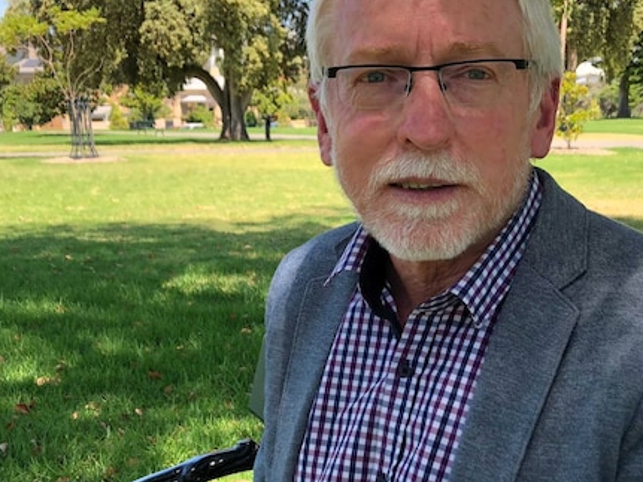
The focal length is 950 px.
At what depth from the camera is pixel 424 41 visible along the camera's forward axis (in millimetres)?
1608

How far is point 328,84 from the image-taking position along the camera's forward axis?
1.76 meters

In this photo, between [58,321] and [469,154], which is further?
[58,321]

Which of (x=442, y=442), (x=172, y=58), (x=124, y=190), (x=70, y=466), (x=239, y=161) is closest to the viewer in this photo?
(x=442, y=442)

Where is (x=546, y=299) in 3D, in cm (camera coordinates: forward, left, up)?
(146, -35, -9)

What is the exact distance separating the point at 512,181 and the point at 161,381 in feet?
12.3

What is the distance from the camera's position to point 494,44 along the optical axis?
62.9 inches

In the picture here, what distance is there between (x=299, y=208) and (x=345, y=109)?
13.7 meters

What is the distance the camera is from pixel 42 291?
7420mm

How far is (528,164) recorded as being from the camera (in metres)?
1.66

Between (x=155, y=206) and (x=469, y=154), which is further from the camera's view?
(x=155, y=206)

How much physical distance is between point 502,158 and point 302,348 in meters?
0.53

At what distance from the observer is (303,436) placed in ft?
5.69

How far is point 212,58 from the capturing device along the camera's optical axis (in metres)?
42.8

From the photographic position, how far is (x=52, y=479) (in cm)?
388

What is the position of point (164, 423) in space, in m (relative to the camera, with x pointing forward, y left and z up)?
(4.43, 0.71, -0.84)

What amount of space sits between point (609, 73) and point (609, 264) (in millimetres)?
46382

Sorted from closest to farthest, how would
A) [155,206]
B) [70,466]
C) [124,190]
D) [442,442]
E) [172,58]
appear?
[442,442] < [70,466] < [155,206] < [124,190] < [172,58]

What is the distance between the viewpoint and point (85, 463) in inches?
157

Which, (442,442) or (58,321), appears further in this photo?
(58,321)

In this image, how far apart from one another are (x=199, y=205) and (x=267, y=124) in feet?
94.4

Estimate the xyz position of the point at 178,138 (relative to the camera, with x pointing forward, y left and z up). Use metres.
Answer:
(51.51, 7.55, 5.47)

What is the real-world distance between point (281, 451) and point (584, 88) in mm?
26005
